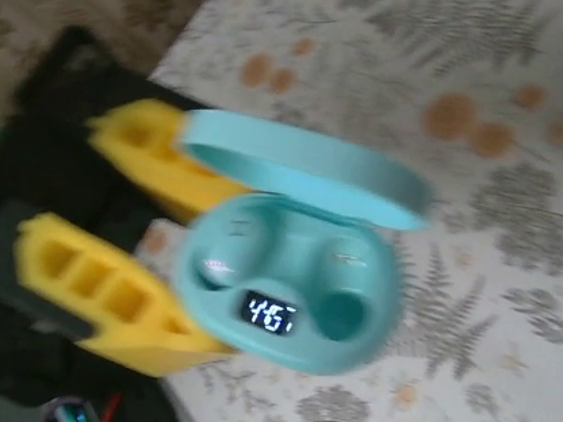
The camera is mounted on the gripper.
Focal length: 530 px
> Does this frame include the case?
Yep
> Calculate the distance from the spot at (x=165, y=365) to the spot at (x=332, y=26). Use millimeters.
Roughly 437 millimeters
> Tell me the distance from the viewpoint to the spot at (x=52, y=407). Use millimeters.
Roughly 527 millimeters
